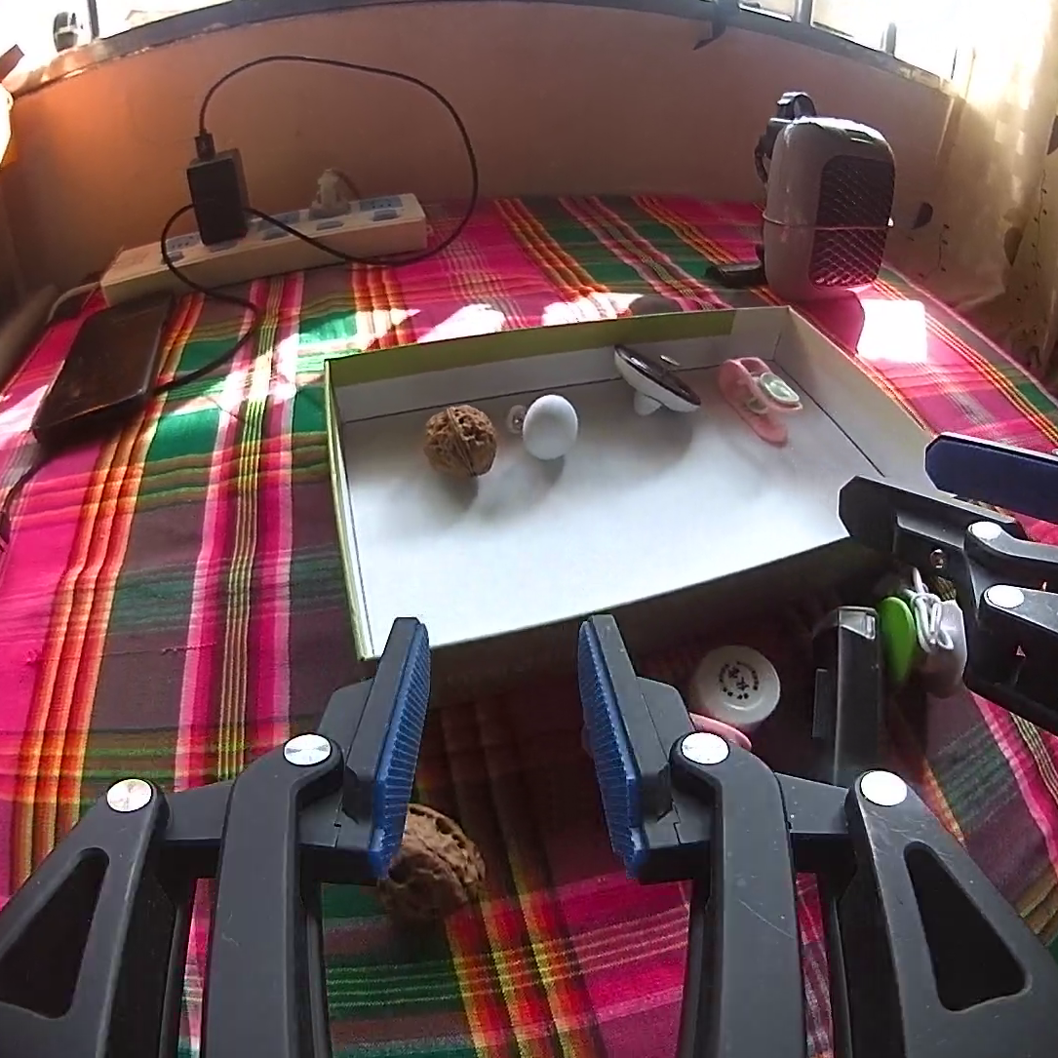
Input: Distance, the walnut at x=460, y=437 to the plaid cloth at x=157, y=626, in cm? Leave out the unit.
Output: 13.5
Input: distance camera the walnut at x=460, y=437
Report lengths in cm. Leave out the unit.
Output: 22.7
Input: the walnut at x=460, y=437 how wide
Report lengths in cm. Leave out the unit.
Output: 2.8
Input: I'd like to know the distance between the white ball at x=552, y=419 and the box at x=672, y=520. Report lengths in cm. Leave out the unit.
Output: 6.2
